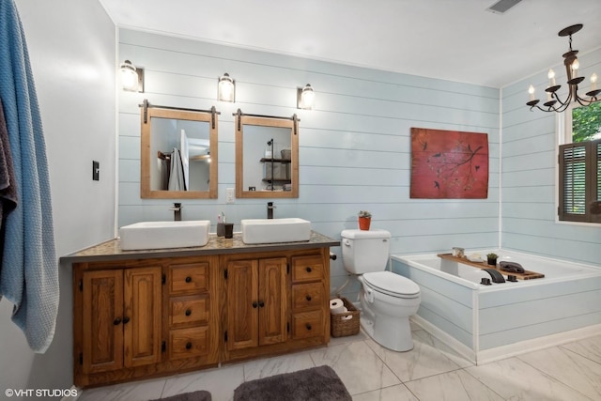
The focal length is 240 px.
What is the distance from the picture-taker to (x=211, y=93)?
6.96 ft

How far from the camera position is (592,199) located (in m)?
2.26

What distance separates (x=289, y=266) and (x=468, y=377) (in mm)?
1406

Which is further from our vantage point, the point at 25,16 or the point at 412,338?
the point at 412,338

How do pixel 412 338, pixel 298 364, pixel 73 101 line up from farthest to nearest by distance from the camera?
pixel 412 338, pixel 298 364, pixel 73 101

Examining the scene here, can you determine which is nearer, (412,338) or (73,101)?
(73,101)

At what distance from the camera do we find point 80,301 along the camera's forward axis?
1424 millimetres

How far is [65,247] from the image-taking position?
136 centimetres

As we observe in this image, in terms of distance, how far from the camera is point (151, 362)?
1.53 m

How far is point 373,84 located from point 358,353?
253 centimetres

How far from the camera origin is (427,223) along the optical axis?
9.04ft

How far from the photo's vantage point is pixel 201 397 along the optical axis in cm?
141

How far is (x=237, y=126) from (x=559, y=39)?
296 centimetres

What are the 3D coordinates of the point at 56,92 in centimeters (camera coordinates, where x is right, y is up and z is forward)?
(-128, 57, 127)

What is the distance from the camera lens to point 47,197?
81 centimetres

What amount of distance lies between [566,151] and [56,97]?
4.15m

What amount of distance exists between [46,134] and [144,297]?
103 centimetres

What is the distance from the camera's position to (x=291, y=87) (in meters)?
2.32

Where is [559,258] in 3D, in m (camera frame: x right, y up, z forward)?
(2.66, -0.60, 2.48)

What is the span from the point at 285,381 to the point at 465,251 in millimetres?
2507

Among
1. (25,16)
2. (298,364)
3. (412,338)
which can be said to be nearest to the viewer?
(25,16)

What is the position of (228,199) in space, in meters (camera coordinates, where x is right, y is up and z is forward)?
(-0.64, 0.01, 2.16)
